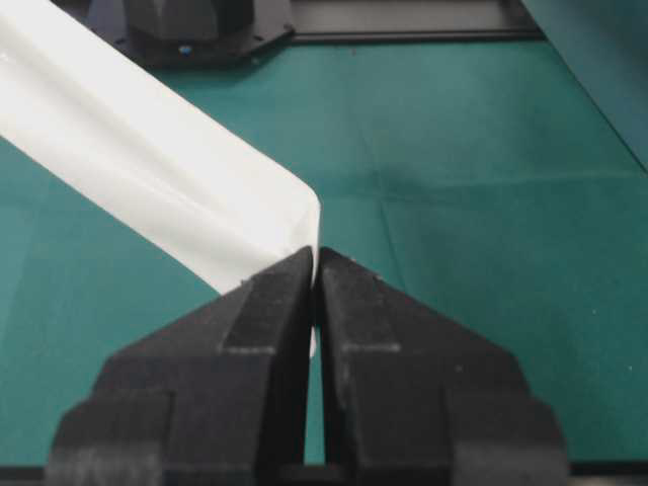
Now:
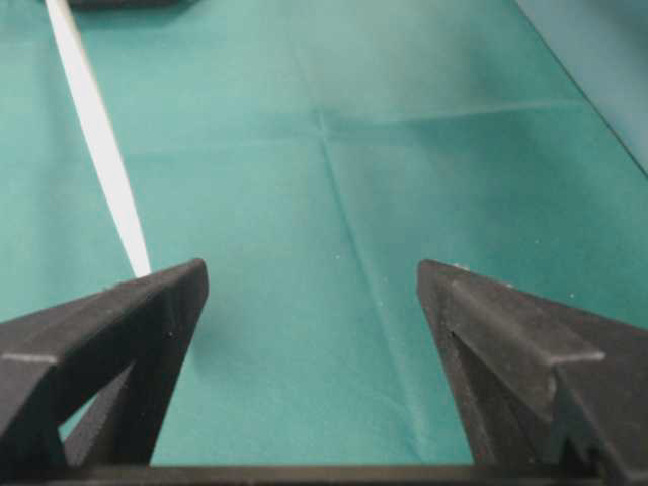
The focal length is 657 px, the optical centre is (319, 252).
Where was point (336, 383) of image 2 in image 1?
hidden
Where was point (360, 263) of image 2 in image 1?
hidden
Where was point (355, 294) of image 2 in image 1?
hidden
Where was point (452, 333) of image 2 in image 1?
on the gripper
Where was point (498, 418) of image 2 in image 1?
on the gripper
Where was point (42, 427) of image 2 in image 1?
on the gripper
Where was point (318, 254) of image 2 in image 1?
hidden
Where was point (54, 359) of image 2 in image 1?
on the gripper
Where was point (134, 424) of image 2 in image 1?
on the gripper
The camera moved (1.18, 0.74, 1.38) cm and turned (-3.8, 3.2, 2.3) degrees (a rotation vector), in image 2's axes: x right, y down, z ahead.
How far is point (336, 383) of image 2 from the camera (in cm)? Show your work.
Same point in image 1: hidden, so can't triangulate
Estimated depth ≈ 31.3 cm
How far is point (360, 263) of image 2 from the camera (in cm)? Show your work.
Same point in image 1: hidden, so can't triangulate
Estimated depth ≈ 35.7 cm
